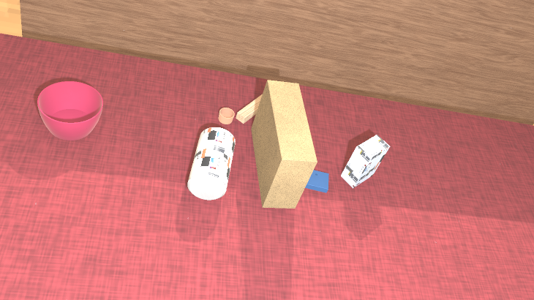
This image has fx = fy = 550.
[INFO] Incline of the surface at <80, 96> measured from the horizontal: 76°
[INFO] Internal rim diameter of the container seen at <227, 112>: 2.8 centimetres
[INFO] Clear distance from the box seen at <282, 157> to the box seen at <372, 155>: 10.9 centimetres
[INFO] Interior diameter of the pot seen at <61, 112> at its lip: 10.0 centimetres
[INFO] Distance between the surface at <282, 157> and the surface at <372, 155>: 21.0 centimetres
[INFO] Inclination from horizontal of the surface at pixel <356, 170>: 90°
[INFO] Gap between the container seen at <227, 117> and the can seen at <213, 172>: 7.3 centimetres
